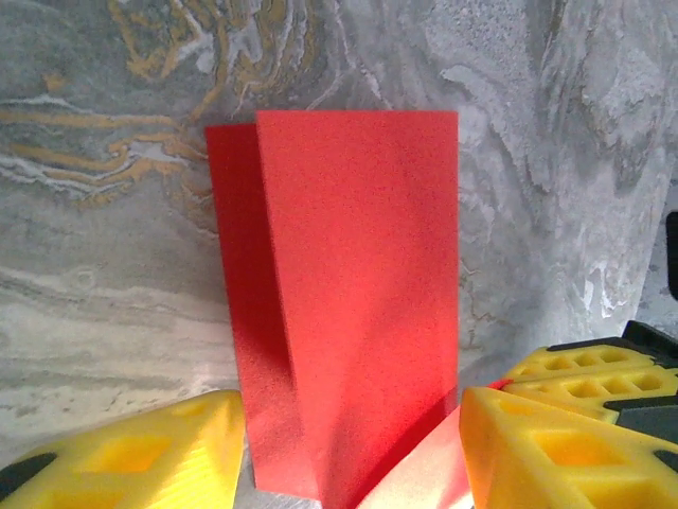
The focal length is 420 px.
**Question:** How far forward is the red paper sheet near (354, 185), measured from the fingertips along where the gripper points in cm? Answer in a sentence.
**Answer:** Projected onto the approach axis, the distance from the fingertips to the red paper sheet near (354, 185) comes to 2.3 cm.

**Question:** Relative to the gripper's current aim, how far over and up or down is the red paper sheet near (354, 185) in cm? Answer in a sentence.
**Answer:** Lining the jaws up with the red paper sheet near (354, 185) requires a translation of 0.1 cm right and 4.5 cm up.

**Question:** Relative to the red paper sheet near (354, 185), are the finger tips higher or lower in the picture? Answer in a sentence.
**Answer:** The finger tips are lower in the picture.

